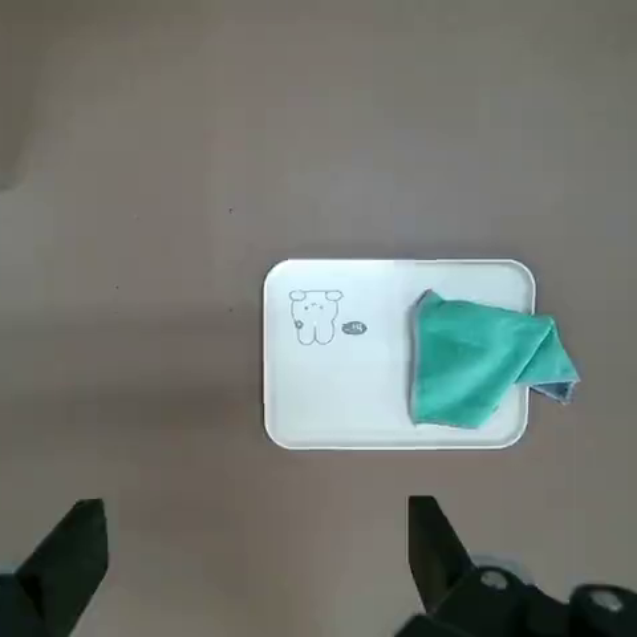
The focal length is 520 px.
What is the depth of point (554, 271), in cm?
58.4
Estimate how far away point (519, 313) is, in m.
0.56
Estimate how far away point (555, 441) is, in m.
0.61
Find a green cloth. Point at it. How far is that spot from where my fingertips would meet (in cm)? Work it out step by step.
Where the fingertips would meet: pixel (261, 500), depth ≈ 15.6 cm
Green cloth: pixel (475, 351), depth ≈ 55.5 cm
Ahead = object depth − fingertip depth = 55.5 − 15.6 = 39.9 cm
Right of the fingertips ≈ 21.0 cm
Down from the fingertips ≈ -2.2 cm
Distance = √(ahead² + right² + down²) = √(39.9² + 21.0² + (-2.2)²) = 45.1 cm
